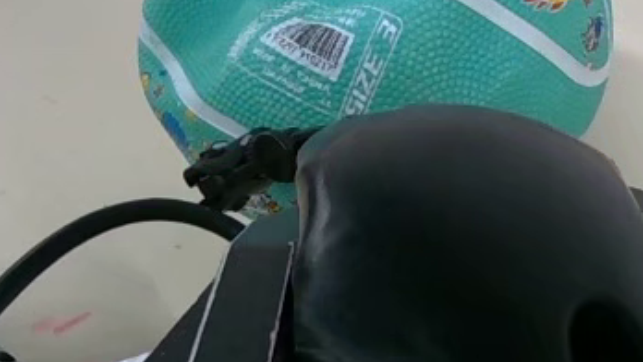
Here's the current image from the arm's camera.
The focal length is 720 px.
What's the grasp width for the white barcode sticker, in cm?
1.4 cm
camera to the white barcode sticker distance pls
[A] 21.8 cm
[B] 30.8 cm
[A] 21.8 cm
